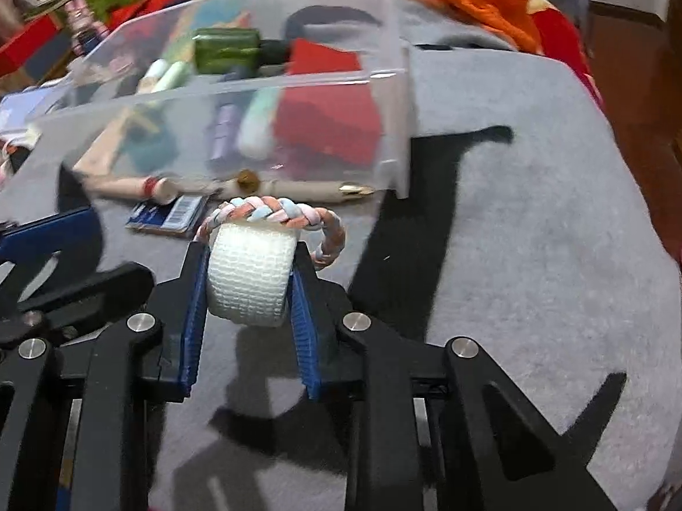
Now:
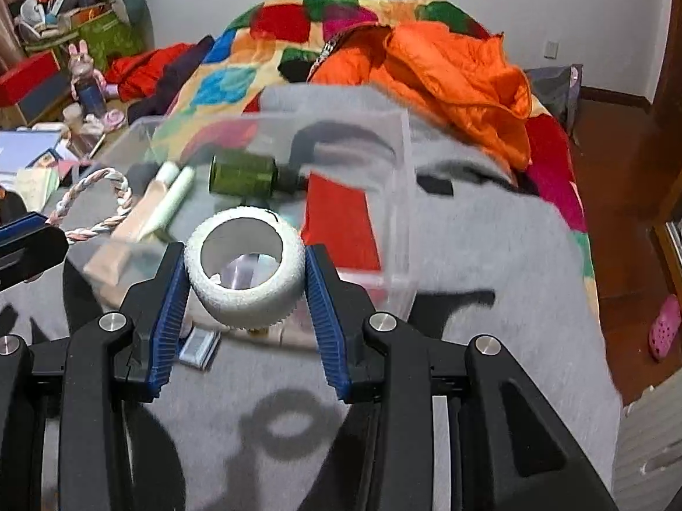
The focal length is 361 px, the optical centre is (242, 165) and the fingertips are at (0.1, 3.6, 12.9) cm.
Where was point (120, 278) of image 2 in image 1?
[112, 168]
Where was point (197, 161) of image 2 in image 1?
[186, 52]
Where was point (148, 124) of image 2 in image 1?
[136, 26]
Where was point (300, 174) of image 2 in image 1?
[287, 45]
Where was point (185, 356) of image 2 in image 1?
[169, 224]
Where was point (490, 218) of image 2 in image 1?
[496, 68]
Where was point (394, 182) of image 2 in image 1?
[386, 38]
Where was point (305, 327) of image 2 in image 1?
[297, 178]
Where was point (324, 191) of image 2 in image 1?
[311, 52]
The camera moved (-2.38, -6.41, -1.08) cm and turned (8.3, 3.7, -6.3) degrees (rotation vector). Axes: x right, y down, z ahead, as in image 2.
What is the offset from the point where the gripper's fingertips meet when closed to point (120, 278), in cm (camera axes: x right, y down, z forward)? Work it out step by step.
In image 1: (112, 168)
Lens distortion: too large to triangulate
Estimated depth ≈ 24.6 cm
Right of the camera ≈ -9.0 cm
Down from the camera ≈ 8.3 cm
Offset = (right, down, depth) − fingertips = (-9.0, 8.3, 24.6) − (0.1, 3.6, 12.9) = (-9.1, 4.7, 11.7) cm
If I closed now, would that point be between the fingertips? no
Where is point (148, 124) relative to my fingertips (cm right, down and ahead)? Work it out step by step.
In image 1: (136, 26)
Lens distortion: too large to triangulate
Estimated depth ≈ 35.6 cm
Right of the camera ≈ -9.6 cm
Down from the camera ≈ -4.1 cm
Offset = (right, down, depth) − fingertips = (-9.6, -4.1, 35.6) − (0.1, 3.6, 12.9) = (-9.7, -7.7, 22.7) cm
If I closed now, would that point be between the fingertips? no
